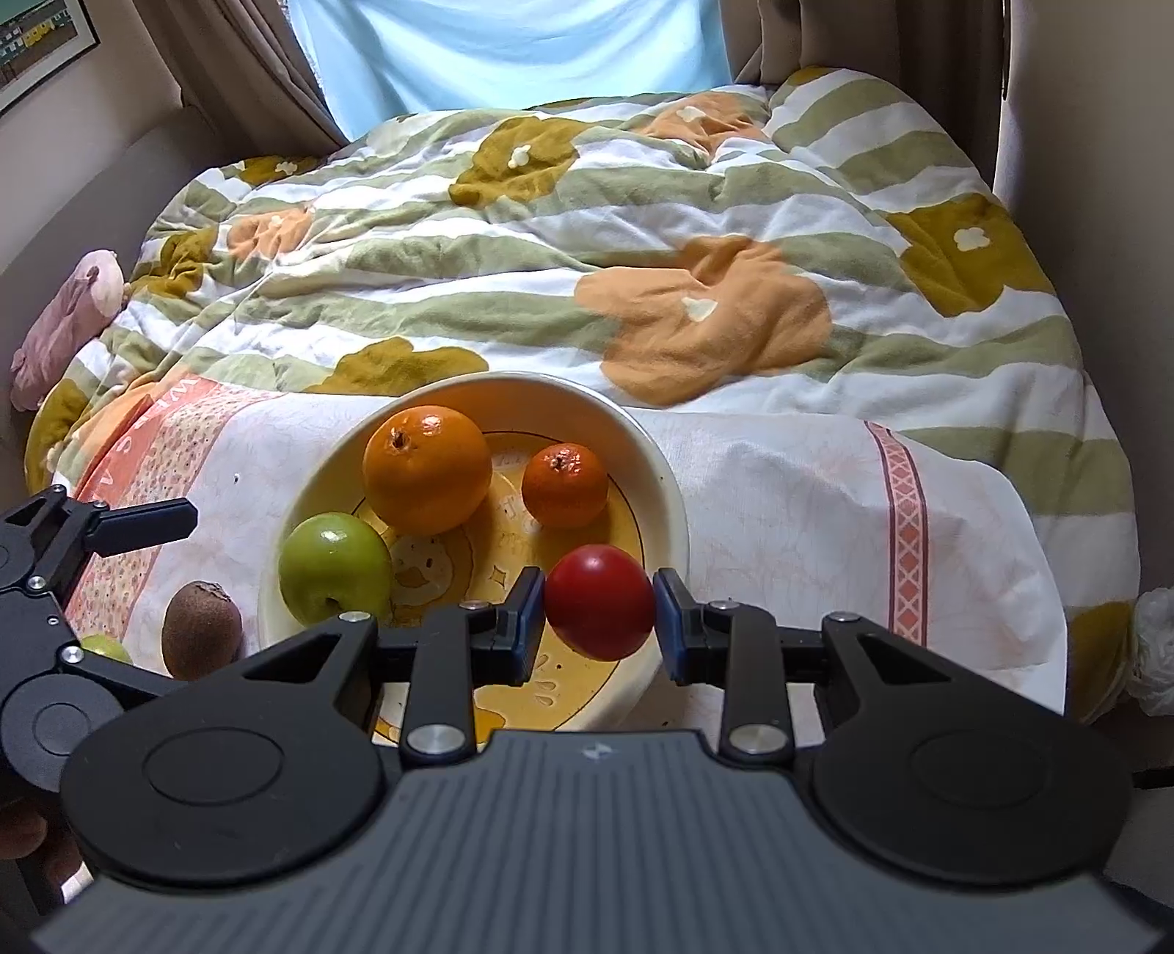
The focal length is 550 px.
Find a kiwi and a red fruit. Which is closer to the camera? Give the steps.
Kiwi: at (202, 621), depth ≈ 21.6 cm
Red fruit: at (601, 610), depth ≈ 12.8 cm
Depths: 12.8 < 21.6
Closer: red fruit
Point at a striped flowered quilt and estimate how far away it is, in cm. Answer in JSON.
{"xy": [797, 246], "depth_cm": 55.9}
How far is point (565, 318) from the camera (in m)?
0.576
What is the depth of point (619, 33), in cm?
102.4
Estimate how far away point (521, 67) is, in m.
1.133
